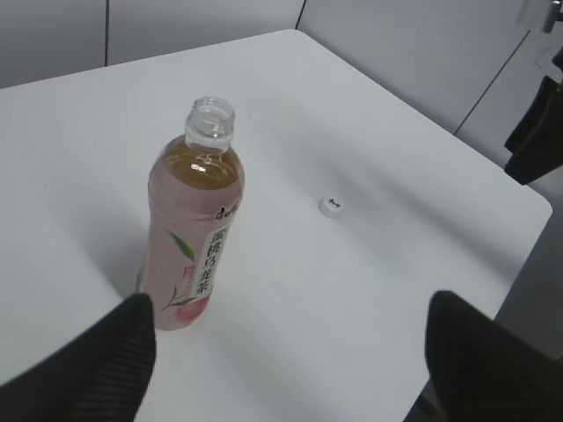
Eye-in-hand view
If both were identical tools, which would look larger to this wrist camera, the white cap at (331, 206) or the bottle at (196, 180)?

the bottle

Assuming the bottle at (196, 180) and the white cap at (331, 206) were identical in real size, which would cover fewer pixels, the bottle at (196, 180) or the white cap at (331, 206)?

the white cap

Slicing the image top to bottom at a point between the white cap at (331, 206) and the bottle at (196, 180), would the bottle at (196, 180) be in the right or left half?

left

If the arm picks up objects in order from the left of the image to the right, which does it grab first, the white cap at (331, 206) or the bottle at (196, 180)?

the bottle

